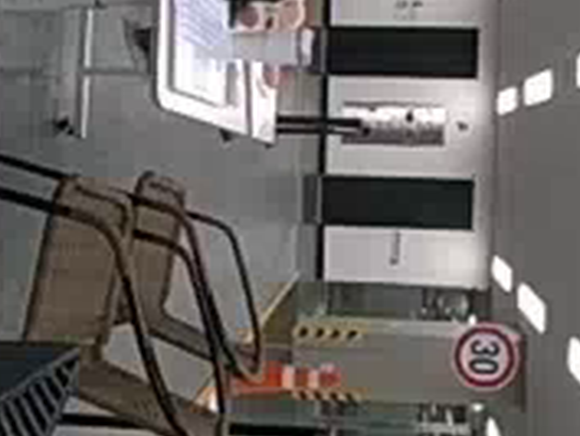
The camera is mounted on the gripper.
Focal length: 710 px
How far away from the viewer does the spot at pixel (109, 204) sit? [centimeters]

About 174.4 centimeters

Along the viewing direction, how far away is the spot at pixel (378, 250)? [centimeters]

About 1006.5 centimeters

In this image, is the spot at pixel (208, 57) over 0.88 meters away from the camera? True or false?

True

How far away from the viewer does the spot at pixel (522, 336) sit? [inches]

About 319.1 inches

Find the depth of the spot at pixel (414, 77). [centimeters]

About 894.2 centimeters

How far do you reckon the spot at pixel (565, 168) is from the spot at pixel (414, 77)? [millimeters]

About 3009 millimeters

